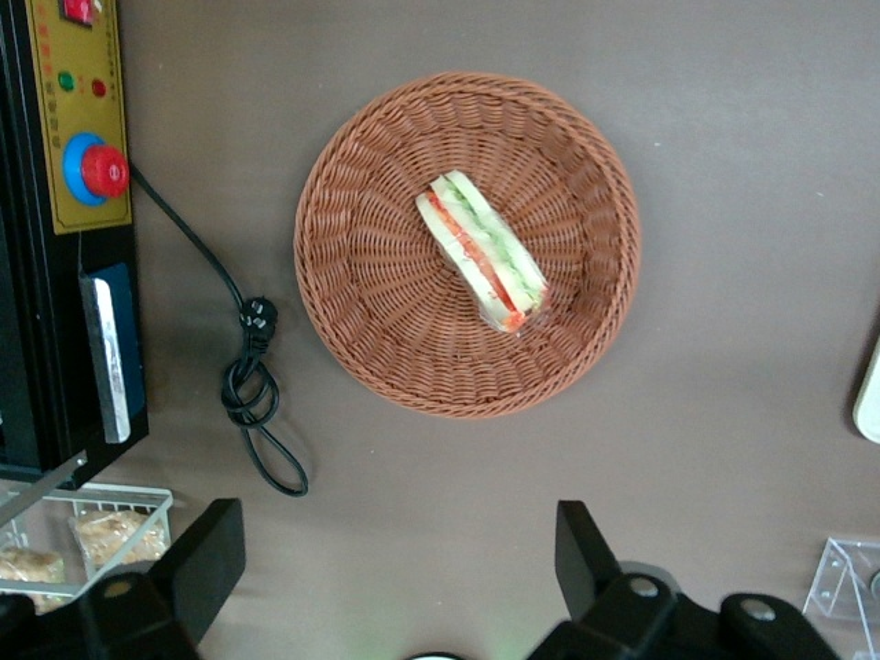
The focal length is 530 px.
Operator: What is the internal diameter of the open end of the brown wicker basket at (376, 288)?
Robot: 27 cm.
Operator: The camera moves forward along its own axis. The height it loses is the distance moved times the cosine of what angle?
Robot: 18°.
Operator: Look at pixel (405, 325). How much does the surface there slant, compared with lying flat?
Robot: 3°.
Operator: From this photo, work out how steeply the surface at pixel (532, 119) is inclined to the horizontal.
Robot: 64°.
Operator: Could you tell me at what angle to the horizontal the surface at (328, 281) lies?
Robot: 56°.
